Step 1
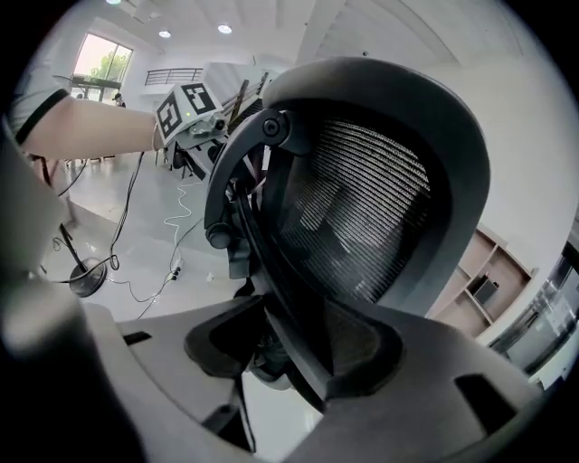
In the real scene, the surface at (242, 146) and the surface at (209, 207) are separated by 0.11 metres, point to point.
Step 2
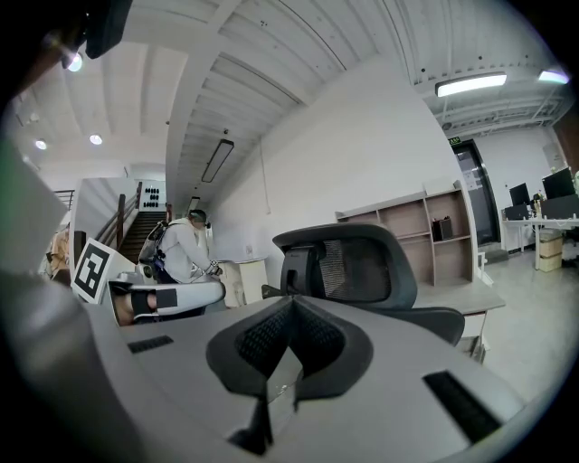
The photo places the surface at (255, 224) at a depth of 2.01 metres.
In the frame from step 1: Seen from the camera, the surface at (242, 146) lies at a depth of 0.18 metres.
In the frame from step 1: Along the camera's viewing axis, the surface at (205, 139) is 0.18 metres out.
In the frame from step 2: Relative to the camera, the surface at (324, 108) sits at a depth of 1.16 metres.
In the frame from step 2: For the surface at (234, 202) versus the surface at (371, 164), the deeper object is the surface at (234, 202).
